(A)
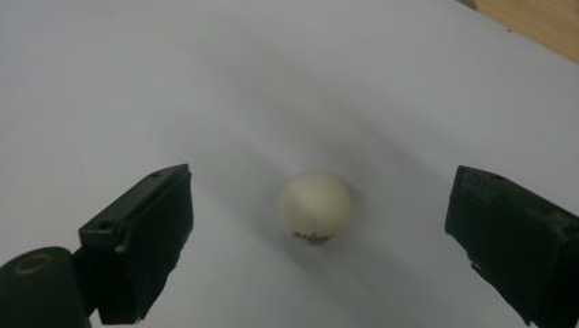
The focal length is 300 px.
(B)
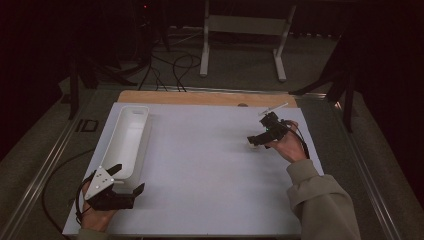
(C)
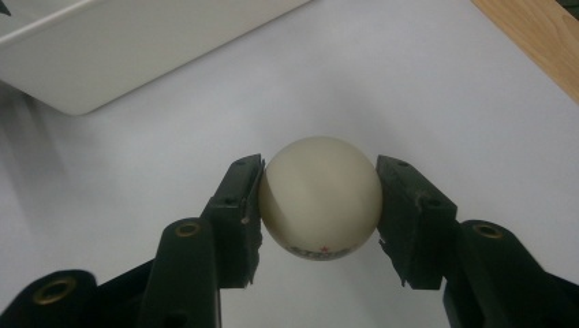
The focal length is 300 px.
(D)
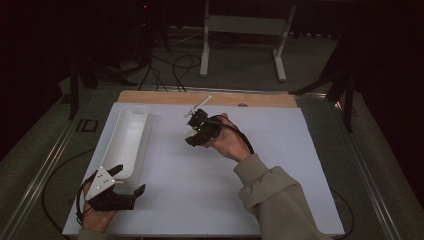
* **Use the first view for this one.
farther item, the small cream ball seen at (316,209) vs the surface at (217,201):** the surface at (217,201)
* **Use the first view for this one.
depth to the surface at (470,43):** 219 mm
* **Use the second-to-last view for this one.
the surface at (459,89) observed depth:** 264 mm
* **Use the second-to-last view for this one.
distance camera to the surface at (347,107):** 258 mm
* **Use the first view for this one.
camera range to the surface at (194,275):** 172 mm
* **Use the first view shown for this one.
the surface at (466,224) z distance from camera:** 82 mm
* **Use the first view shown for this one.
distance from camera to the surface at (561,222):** 61 mm
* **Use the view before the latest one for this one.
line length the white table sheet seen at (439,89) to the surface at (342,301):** 197 mm
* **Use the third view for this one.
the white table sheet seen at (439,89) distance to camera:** 263 mm
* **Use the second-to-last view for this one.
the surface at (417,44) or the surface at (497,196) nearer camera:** the surface at (497,196)
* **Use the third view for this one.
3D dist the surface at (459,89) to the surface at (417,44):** 57 mm
